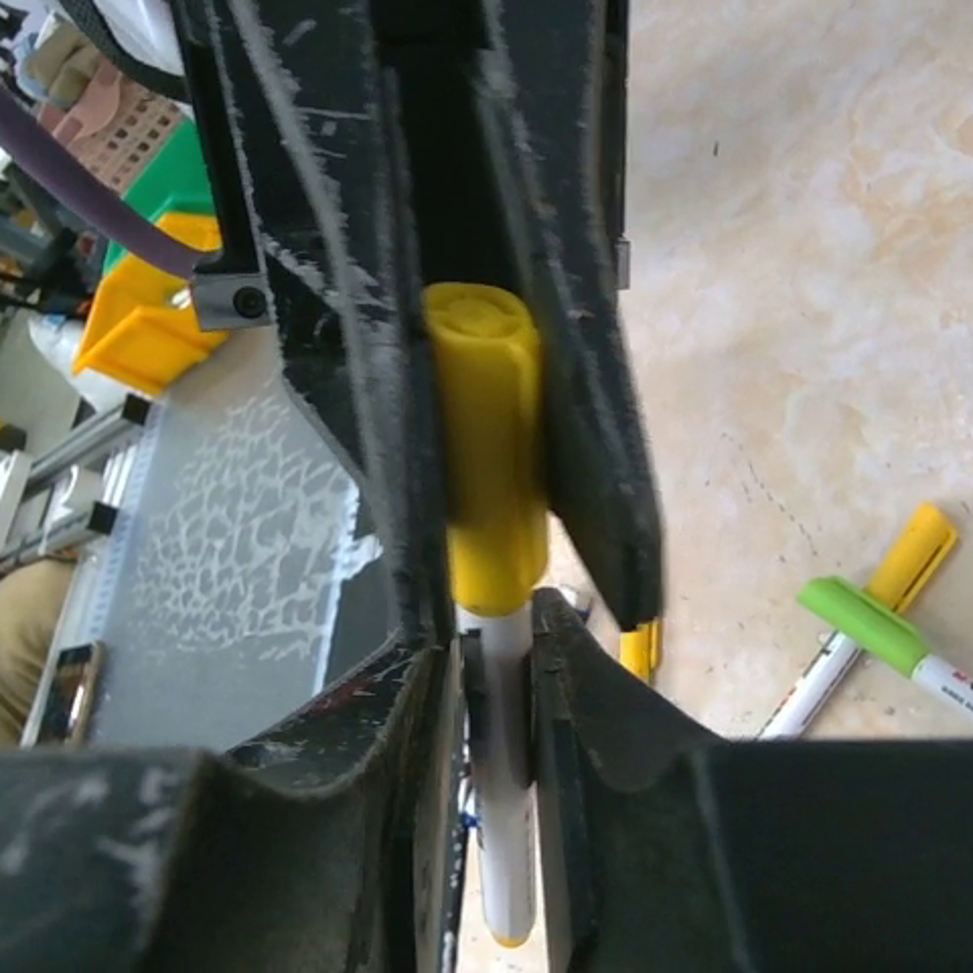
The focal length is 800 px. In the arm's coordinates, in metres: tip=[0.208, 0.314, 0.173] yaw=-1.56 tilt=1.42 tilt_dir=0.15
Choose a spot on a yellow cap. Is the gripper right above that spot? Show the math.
Yellow cap: pixel (483, 333)
Going straight down, the gripper lands at: (824, 735)
Gap right in the image ~ 0.049 m (as if seen from straight overhead; perspective puts the point's pixel left of the landing spot)
Gap up in the image ~ 0.001 m
Image right, in the arm's axes = (cos(yaw), sin(yaw)) = (cos(-1.56), sin(-1.56)) = (0.011, -1.000)
Image up, in the arm's axes = (-sin(yaw), cos(yaw)) = (1.000, 0.011)
Move = gap right * image right + gap up * image up = 0.049 * (0.011, -1.000) + 0.001 * (1.000, 0.011) = (0.002, -0.049) m
New position = tip + move = (0.208, 0.314) + (0.002, -0.049) = (0.210, 0.265) m
Distance to move = sqrt(0.002**2 + (-0.049)**2) = 0.049 m
Lined up (within 0.02 m)? 0.049 >= 0.02, so no
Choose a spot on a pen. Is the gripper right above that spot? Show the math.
Pen: pixel (929, 536)
Going straight down, the gripper lands at: (824, 735)
Gap right in the image ~ 0.049 m
Gap up in the image ~ 0.053 m
Image right, in the arm's axes = (cos(yaw), sin(yaw)) = (cos(-1.56), sin(-1.56)) = (0.011, -1.000)
Image up, in the arm's axes = (-sin(yaw), cos(yaw)) = (1.000, 0.011)
Move = gap right * image right + gap up * image up = 0.049 * (0.011, -1.000) + 0.053 * (1.000, 0.011) = (0.054, -0.048) m
New position = tip + move = (0.208, 0.314) + (0.054, -0.048) = (0.262, 0.266) m
Distance to move = sqrt(0.054**2 + (-0.048)**2) = 0.072 m
Lined up (within 0.02 m)? 0.072 >= 0.02, so no
